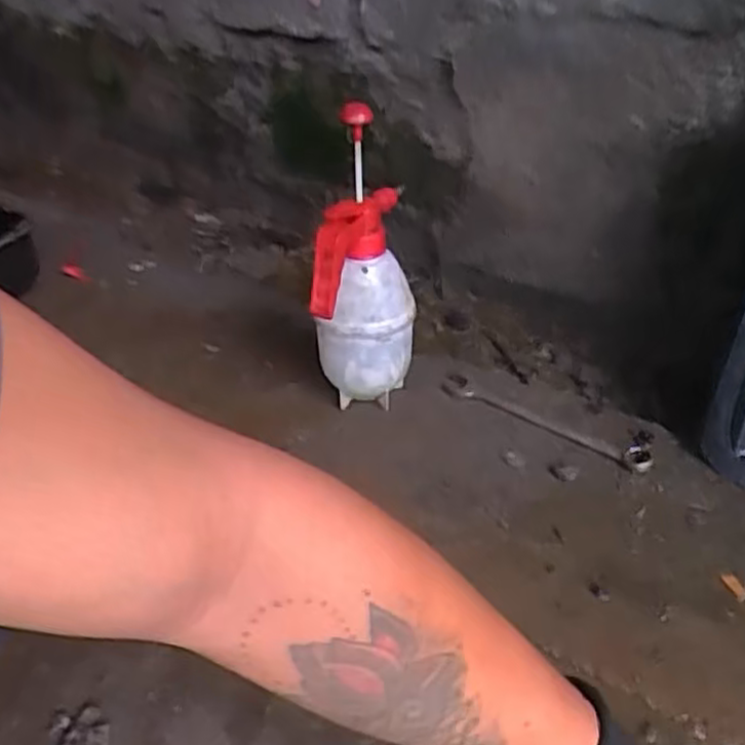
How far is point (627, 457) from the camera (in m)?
0.871
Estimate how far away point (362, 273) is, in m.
0.794
